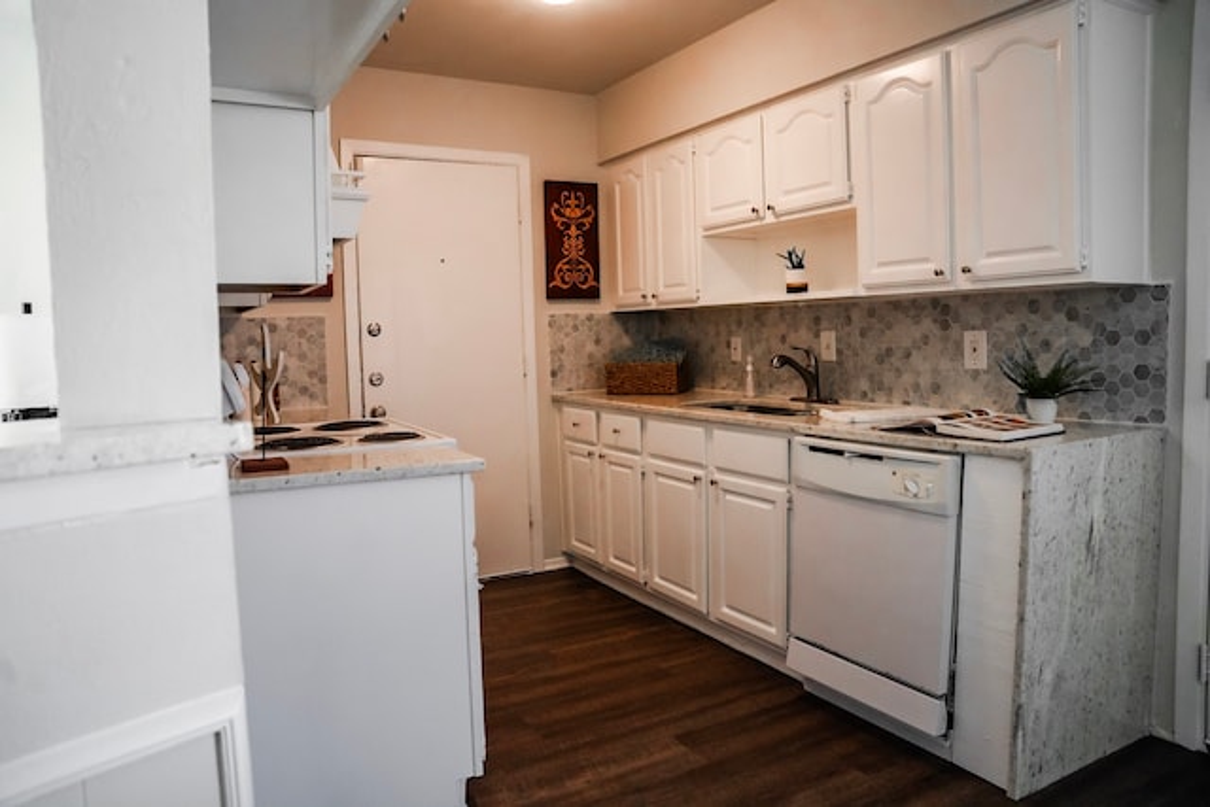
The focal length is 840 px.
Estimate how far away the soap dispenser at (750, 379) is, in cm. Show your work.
Edge pixels: (749, 355), (749, 398)
Real size: about 19.8 cm
Size in the image = 398 - 355 = 43 px
Distance = focal length * real size / size in the image = 840 * 19.8 / 43 = 386.8 cm
